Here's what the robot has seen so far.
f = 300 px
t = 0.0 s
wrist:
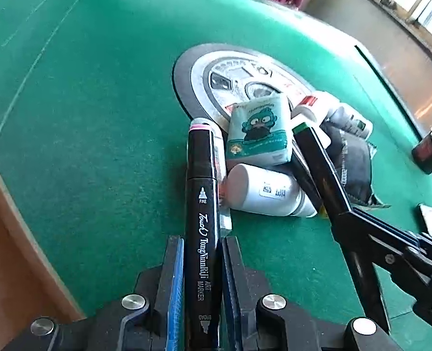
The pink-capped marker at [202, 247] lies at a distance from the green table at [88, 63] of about 9.6 inches.
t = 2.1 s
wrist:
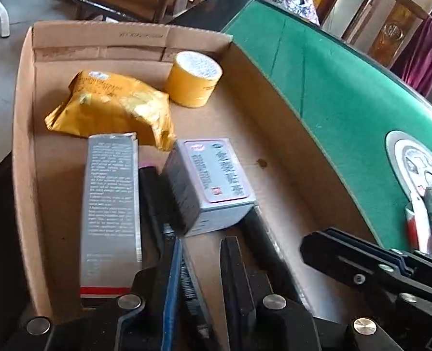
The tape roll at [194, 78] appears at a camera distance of 8.8 inches.
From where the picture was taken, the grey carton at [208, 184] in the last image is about 6.0 inches away.
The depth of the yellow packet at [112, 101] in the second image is 6.7 inches.
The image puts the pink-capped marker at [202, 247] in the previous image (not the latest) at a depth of 4.5 inches.
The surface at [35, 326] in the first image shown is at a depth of 2.4 inches.
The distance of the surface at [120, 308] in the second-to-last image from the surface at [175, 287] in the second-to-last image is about 0.8 inches.
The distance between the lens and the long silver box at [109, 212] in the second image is 5.1 inches.
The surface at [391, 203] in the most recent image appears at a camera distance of 11.7 inches.
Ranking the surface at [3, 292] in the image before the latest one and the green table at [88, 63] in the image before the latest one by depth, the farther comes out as the green table at [88, 63] in the image before the latest one.
